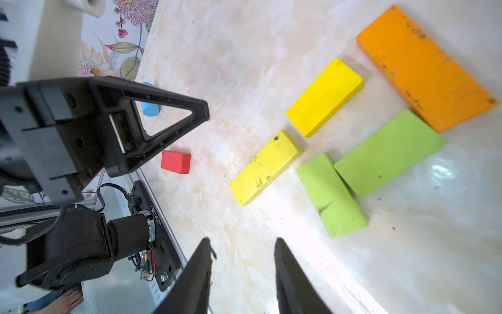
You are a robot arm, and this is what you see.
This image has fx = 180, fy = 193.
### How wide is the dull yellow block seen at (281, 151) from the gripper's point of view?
3.0 cm

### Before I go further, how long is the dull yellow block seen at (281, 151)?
8.9 cm

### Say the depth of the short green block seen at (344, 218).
13.8 cm

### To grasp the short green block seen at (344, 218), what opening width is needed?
2.9 cm

